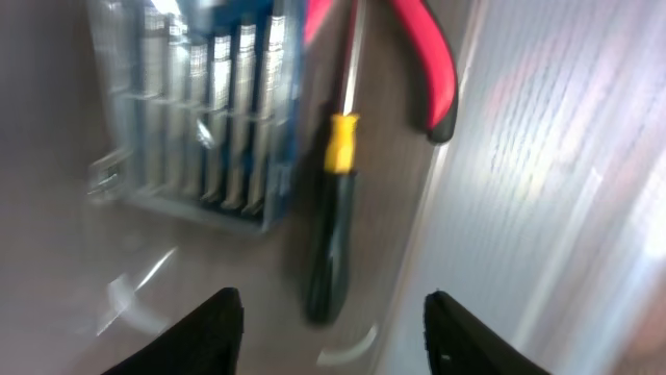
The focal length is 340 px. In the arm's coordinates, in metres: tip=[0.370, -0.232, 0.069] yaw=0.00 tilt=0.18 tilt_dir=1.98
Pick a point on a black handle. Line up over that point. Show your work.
Black handle: at (327, 285)
Spot straight below the gripper: (343, 222)
Offset right in the picture ~ -0.008 m
Offset up in the picture ~ -0.035 m
Picture right, in the arm's axes = (cos(yaw), sin(yaw)) = (cos(0.00), sin(0.00)) = (1.000, 0.000)
Picture up, in the arm's axes = (-sin(yaw), cos(yaw)) = (0.000, 1.000)
Move = offset right * picture right + offset up * picture up = -0.008 * (1.000, 0.000) + (-0.035) * (0.000, 1.000) = (-0.008, -0.035) m
Goal = tip + move = (0.370, -0.232) + (-0.008, -0.035) = (0.362, -0.267) m
Distance to move = sqrt((-0.008)**2 + (-0.035)**2) = 0.036 m
Already lined up (within 0.02 m)? 0.036 >= 0.02, so no
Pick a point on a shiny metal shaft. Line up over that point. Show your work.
Shiny metal shaft: at (244, 82)
Spot straight below the gripper: (343, 222)
Offset right in the picture ~ -0.042 m
Offset up in the picture ~ 0.061 m
Picture right, in the arm's axes = (cos(yaw), sin(yaw)) = (cos(0.00), sin(0.00)) = (1.000, 0.000)
Picture up, in the arm's axes = (-sin(yaw), cos(yaw)) = (0.000, 1.000)
Move = offset right * picture right + offset up * picture up = -0.042 * (1.000, 0.000) + 0.061 * (0.000, 1.000) = (-0.042, 0.061) m
Goal = tip + move = (0.370, -0.232) + (-0.042, 0.061) = (0.328, -0.171) m
Distance to move = sqrt((-0.042)**2 + 0.061**2) = 0.074 m
Already lined up (within 0.02 m)? 0.074 >= 0.02, so no
